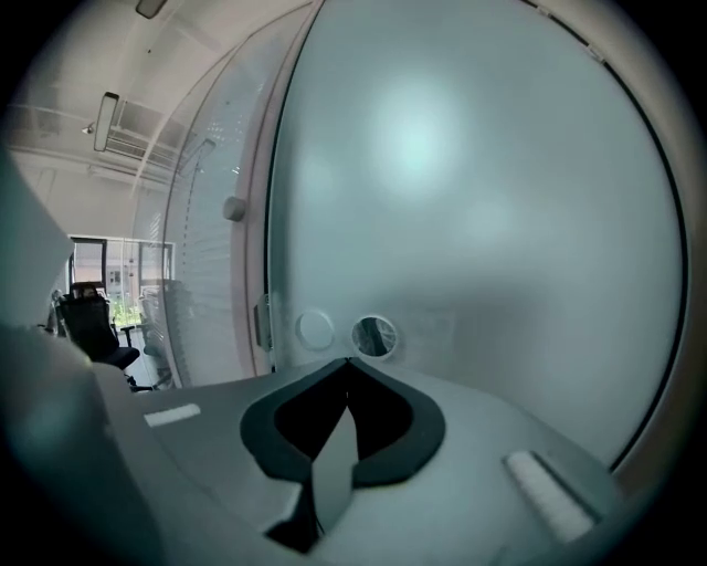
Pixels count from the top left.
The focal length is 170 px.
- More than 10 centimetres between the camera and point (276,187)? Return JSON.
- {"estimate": true}
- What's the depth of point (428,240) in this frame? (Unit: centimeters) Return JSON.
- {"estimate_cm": 12.9}
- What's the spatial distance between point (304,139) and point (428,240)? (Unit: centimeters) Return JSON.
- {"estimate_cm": 18.2}
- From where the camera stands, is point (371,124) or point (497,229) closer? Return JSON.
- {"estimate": "point (497,229)"}
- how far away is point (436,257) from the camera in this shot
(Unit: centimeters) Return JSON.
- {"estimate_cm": 12.7}
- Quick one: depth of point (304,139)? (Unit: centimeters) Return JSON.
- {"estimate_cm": 16.2}
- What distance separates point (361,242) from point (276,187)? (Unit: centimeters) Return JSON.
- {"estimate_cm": 12.8}
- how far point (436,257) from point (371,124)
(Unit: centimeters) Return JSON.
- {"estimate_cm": 15.1}
